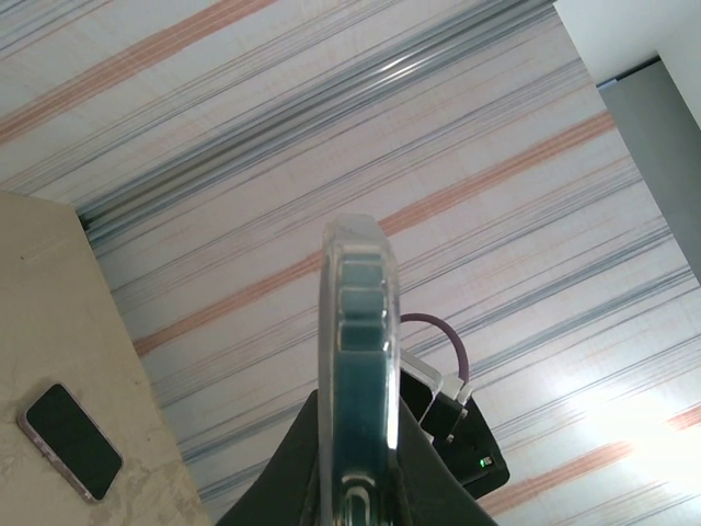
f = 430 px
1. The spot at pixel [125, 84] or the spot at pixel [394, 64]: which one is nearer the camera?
the spot at pixel [125, 84]
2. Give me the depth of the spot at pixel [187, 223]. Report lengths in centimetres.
80.4 cm
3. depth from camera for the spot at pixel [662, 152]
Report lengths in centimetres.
210.8 cm
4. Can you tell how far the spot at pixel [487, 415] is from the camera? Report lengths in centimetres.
75.8 cm
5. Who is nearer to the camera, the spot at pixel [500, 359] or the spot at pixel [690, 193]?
the spot at pixel [500, 359]
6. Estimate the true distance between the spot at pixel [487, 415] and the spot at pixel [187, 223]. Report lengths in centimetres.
65.4 cm
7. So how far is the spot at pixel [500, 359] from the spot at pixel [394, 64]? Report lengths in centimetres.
55.9 cm
